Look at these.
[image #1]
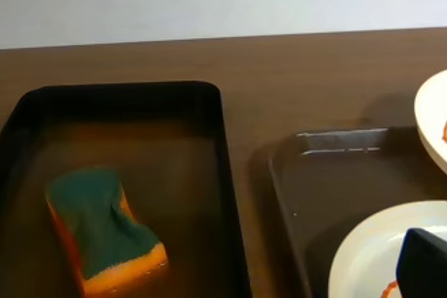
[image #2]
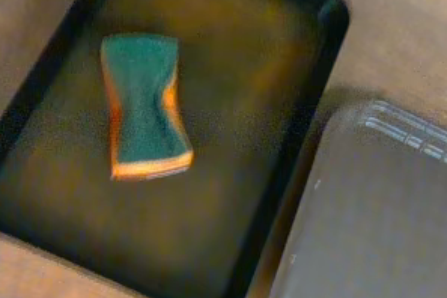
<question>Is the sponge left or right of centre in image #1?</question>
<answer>left</answer>
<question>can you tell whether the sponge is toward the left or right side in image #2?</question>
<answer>left</answer>
